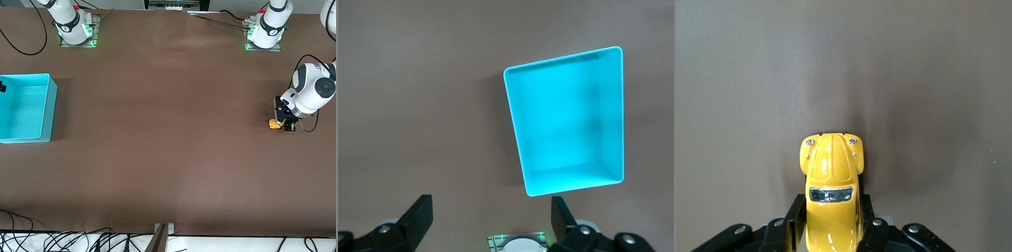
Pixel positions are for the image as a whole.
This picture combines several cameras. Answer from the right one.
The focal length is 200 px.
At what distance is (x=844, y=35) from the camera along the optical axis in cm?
15.1

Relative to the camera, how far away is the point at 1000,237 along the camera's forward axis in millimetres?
171

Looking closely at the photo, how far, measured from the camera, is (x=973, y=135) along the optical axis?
6.27 inches

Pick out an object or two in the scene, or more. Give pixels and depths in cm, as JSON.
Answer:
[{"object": "car", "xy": [832, 178], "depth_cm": 13.9}]

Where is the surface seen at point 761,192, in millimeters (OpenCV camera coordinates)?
(-70, 54, 169)

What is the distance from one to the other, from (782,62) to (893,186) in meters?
0.13

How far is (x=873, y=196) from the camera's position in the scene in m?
0.17

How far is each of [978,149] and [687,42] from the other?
0.788 ft

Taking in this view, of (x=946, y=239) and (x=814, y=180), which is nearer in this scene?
(x=814, y=180)

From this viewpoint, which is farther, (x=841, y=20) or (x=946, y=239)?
(x=946, y=239)

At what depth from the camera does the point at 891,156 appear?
0.16 meters

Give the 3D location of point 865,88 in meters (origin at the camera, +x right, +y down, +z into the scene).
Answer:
(0.015, -0.030, 0.155)

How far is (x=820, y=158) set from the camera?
0.14 meters

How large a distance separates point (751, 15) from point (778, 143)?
98 millimetres

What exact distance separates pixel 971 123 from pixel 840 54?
11.5 cm

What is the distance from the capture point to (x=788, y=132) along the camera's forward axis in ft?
0.53

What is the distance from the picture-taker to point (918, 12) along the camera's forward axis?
0.485ft
